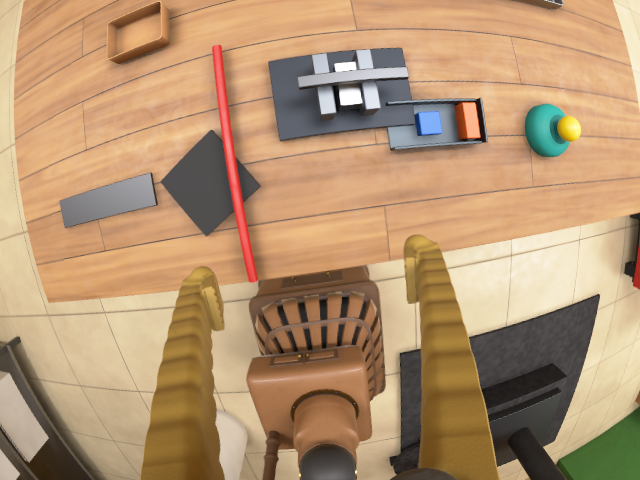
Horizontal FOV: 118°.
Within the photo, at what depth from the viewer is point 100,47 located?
493 mm

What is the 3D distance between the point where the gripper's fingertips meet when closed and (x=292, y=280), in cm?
110.0

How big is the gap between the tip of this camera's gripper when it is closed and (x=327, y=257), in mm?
384

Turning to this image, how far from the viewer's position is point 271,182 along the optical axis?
0.579 m

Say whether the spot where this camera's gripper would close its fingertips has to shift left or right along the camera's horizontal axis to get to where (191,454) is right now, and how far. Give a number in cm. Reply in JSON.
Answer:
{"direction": "left", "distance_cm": 2.8}

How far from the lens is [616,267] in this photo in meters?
1.556

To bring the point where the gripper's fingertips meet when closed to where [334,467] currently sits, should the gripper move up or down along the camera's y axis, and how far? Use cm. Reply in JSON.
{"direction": "down", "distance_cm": 50.1}

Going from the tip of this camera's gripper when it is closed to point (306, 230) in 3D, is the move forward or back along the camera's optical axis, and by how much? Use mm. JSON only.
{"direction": "forward", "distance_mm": 370}

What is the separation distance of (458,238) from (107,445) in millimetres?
3042

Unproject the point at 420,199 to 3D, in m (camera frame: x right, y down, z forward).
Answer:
(0.200, -0.081, 0.593)

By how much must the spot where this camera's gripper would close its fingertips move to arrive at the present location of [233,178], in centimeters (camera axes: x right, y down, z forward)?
(-15.2, -14.0, 31.3)

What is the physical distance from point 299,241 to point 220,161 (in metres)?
0.219

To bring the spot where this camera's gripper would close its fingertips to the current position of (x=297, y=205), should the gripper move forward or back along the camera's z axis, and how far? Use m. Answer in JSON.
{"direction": "forward", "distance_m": 0.358}

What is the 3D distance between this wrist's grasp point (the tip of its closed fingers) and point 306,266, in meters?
0.387

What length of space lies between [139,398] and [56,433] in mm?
1207

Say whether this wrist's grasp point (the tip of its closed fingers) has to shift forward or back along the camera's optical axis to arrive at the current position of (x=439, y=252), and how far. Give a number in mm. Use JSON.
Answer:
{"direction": "back", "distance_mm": 37}

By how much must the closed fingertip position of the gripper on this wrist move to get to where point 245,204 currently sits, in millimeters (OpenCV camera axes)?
(-138, -96, 355)

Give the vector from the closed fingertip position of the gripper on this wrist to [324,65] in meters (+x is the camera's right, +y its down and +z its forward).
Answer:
(0.014, -0.315, 0.225)

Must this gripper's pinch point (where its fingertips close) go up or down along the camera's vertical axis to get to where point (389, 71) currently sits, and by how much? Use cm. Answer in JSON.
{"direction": "up", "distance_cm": 29.6}

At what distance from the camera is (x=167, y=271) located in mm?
615
